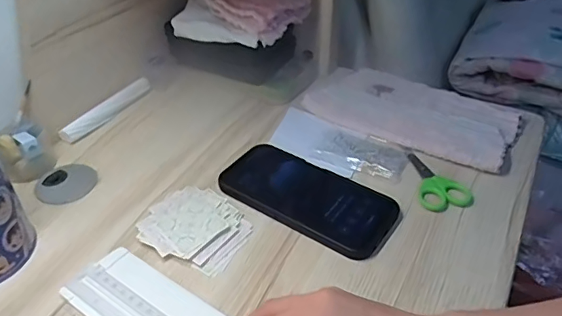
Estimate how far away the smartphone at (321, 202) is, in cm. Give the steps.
Opposite edges: (236, 160), (389, 237)
Actual size across the line of sight ≈ 16.3 cm
Size in pixels = √((389 − 236)² + (237 − 160)²) = 171 px
Focal length ≈ 490 px
Distance from the camera = focal length × actual size ÷ size in pixels = 490 × 16.3 ÷ 171 = 46.7 cm
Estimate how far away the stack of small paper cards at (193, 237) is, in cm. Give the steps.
Opposite edges: (150, 207), (229, 262)
Actual size across the line of sight ≈ 8.6 cm
Size in pixels = √((229 − 150)² + (262 − 207)²) = 96 px
Distance from the camera = focal length × actual size ÷ size in pixels = 490 × 8.6 ÷ 96 = 43.9 cm
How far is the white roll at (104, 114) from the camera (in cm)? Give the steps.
Opposite edges: (61, 139), (149, 82)
Actual size across the line of sight ≈ 12.6 cm
Size in pixels = √((149 − 61)² + (139 − 82)²) = 105 px
Distance from the camera = focal length × actual size ÷ size in pixels = 490 × 12.6 ÷ 105 = 58.8 cm
